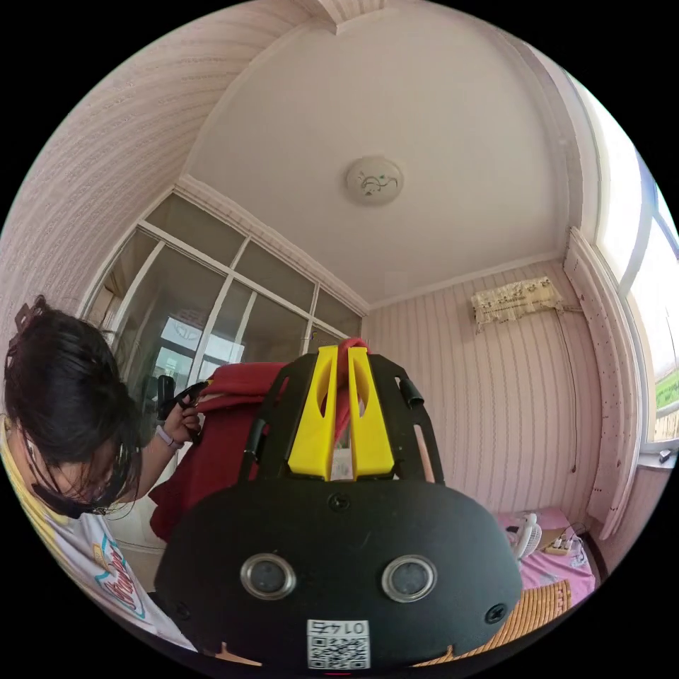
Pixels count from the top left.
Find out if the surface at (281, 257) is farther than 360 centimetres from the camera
no

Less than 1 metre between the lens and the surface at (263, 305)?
no

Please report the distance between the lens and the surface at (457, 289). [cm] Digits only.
228.6

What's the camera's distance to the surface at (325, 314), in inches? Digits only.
105.1

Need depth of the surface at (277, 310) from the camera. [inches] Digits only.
85.0

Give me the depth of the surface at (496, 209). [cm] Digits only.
126.6

